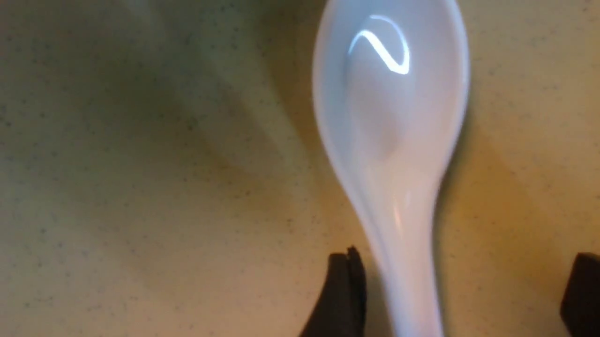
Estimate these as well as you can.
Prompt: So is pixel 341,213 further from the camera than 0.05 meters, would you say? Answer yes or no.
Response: yes

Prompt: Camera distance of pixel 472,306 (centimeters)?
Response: 13 centimeters

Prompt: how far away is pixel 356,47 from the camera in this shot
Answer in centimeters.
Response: 12 centimeters

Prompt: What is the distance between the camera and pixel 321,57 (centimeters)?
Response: 12 centimeters

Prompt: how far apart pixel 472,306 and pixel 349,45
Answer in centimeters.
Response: 9 centimeters

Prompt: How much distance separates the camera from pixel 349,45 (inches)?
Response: 5 inches

